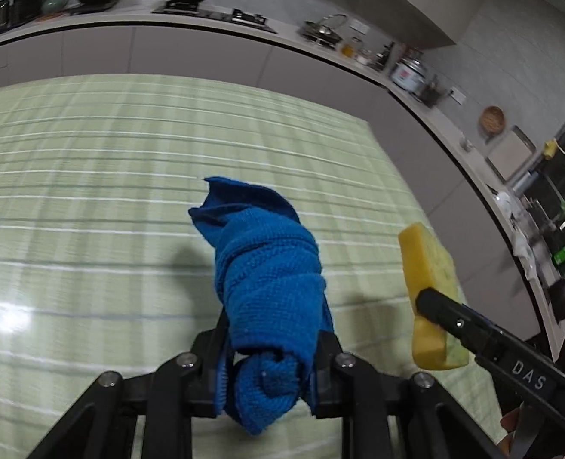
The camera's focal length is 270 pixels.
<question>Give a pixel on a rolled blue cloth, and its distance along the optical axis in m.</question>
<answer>269,269, 0.092 m</answer>
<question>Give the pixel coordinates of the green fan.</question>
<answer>Not found.</answer>
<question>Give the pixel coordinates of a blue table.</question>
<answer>Not in frame.</answer>
